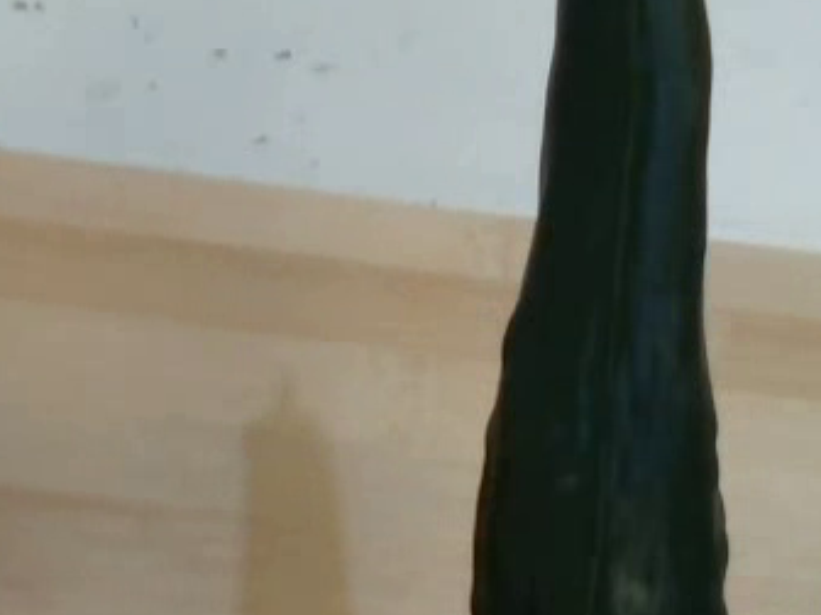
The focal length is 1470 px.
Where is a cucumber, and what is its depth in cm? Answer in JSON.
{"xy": [607, 533], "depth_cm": 16.6}
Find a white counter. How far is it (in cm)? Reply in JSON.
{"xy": [150, 20], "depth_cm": 41.2}
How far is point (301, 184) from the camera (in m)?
0.391
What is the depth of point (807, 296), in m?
0.379
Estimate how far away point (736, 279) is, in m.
0.380
